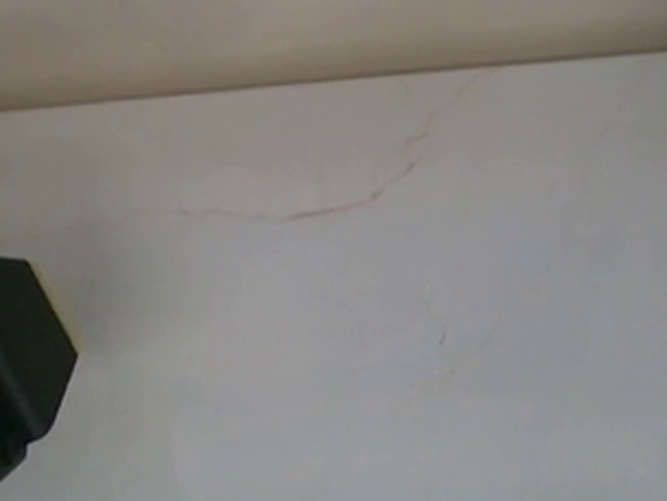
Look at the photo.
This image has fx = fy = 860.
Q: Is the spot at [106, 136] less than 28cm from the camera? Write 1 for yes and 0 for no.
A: 0
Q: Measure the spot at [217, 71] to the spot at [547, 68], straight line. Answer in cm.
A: 14.3
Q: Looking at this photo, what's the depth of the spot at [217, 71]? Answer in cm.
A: 38.4
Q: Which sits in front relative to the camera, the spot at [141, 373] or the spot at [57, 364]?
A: spot at [57, 364]
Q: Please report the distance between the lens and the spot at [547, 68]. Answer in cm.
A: 36.5
